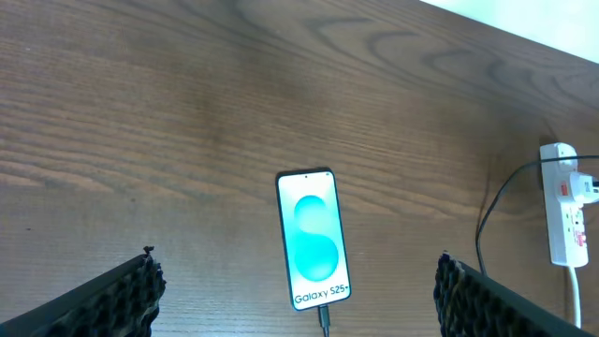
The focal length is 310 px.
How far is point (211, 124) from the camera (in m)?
0.351
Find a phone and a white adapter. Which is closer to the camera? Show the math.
Phone: at (306, 187), depth: about 36.9 cm
White adapter: at (571, 191), depth: about 47.0 cm
Depths: 36.9 < 47.0
Answer: phone
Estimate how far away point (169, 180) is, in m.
0.327
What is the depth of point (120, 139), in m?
0.317
